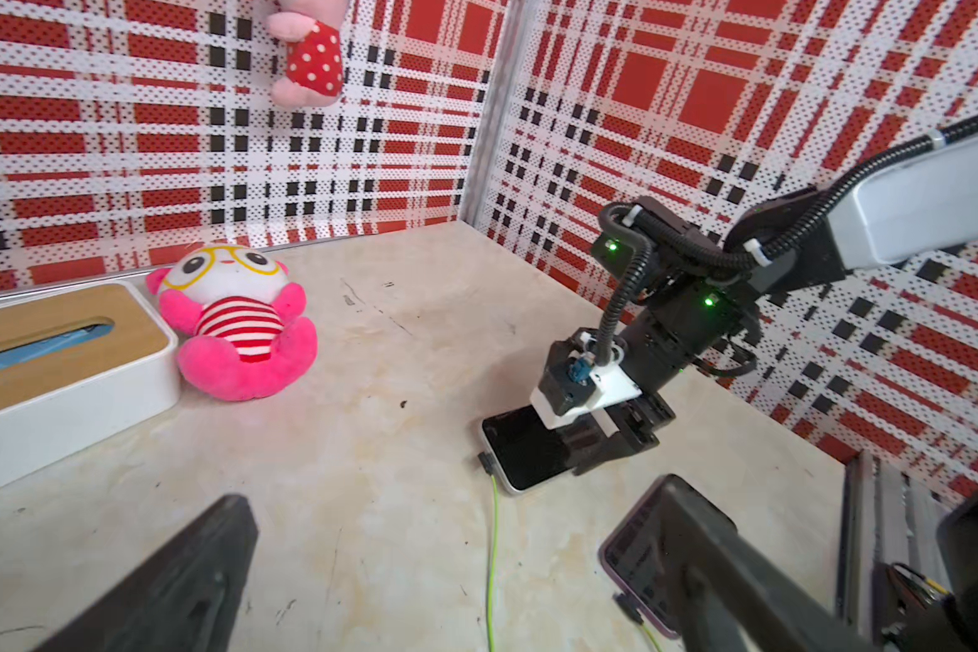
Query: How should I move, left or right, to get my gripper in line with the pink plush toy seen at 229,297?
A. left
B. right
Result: A. left
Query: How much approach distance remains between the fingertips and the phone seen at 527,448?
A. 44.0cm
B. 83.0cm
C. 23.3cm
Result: C. 23.3cm
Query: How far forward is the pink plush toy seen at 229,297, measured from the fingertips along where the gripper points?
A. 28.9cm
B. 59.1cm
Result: A. 28.9cm
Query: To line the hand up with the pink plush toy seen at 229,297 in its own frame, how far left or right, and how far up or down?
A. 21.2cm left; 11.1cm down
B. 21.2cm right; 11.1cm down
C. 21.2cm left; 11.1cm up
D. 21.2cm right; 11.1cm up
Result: A. 21.2cm left; 11.1cm down
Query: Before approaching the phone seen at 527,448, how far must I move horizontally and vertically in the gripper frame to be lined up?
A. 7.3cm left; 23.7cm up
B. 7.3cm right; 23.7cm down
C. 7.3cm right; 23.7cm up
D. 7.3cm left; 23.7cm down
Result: B. 7.3cm right; 23.7cm down
